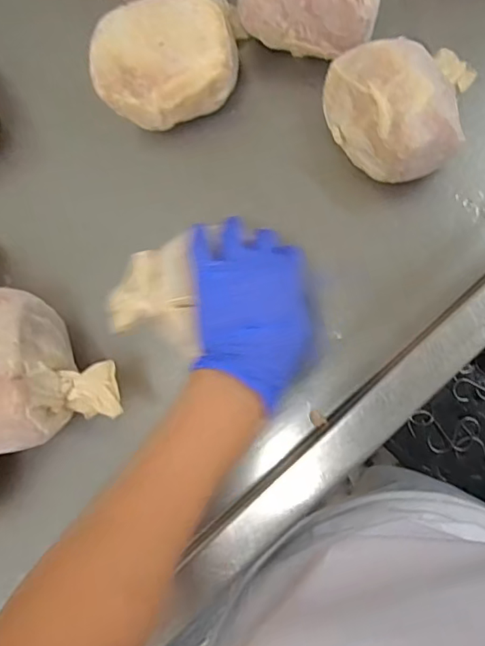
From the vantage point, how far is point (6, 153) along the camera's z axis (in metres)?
0.608

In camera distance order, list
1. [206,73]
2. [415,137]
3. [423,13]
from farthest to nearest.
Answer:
[423,13]
[206,73]
[415,137]

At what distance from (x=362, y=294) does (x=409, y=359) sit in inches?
3.53

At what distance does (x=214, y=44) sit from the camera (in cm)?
47.8

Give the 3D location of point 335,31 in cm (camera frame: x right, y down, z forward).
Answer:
(8.7, -27.3, 46.8)

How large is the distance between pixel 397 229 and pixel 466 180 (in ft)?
0.273

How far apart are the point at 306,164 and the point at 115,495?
34.5 centimetres

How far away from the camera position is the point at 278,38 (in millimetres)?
488

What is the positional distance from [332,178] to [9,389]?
0.334 metres

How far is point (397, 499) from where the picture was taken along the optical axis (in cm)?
46.8

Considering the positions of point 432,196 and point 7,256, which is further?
point 7,256

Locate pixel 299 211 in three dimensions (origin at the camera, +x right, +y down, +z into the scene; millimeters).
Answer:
(59, -113, 525)

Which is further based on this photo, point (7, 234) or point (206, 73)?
point (7, 234)

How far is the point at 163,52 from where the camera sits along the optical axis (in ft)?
1.567

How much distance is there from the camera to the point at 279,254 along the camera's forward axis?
0.427 metres

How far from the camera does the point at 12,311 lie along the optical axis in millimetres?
453

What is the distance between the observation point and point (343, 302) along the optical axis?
50.3 cm

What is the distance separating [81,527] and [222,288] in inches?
6.86

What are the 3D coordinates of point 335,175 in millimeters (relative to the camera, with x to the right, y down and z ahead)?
(94, -150, 519)

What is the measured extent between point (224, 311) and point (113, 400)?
0.128 meters

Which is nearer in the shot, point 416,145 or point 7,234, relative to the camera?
point 416,145

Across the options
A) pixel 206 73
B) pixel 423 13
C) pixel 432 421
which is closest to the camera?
pixel 206 73

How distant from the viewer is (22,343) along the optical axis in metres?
0.446
